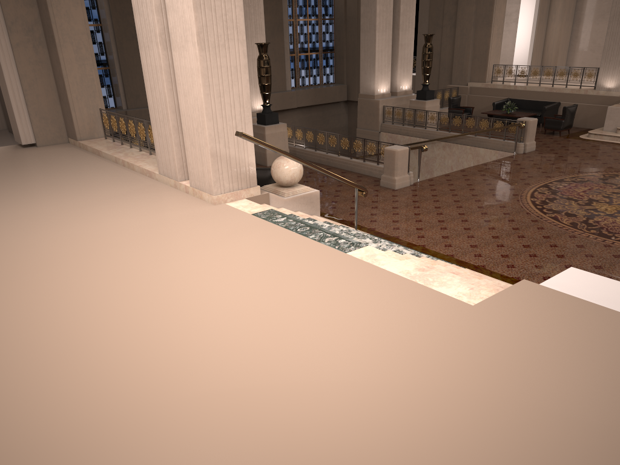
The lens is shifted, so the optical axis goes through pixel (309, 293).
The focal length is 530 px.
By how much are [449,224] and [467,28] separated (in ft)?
43.2

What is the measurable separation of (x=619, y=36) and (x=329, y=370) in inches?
651

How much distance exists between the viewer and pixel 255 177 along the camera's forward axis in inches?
295

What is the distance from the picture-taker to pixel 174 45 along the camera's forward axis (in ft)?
22.2

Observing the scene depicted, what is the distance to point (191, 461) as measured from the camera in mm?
2934

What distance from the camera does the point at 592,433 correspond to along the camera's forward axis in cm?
303

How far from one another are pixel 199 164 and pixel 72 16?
19.0 feet

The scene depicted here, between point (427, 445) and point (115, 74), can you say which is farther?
point (115, 74)

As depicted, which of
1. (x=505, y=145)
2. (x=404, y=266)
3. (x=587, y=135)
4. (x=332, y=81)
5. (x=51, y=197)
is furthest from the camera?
(x=332, y=81)

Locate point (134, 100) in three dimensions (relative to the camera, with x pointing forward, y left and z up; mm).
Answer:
(18847, 6193, 6838)

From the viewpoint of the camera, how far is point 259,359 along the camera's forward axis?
3.81 m

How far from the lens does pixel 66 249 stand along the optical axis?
19.4ft

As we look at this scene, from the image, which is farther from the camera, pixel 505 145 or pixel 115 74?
pixel 115 74

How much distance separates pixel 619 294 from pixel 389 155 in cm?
686

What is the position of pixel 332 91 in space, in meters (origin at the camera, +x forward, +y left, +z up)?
(23.86, -1.02, 9.06)

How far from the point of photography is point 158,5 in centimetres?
692

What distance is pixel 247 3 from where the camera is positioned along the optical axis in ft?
43.6

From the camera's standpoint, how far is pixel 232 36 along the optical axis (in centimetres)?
659

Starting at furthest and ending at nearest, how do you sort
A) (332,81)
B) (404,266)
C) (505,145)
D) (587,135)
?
(332,81) > (587,135) > (505,145) > (404,266)

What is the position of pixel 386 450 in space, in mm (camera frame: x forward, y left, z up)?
(2956, -424, -870)

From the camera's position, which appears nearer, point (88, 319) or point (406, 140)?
point (88, 319)

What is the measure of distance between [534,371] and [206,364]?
2.25 metres

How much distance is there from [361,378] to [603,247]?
20.0ft
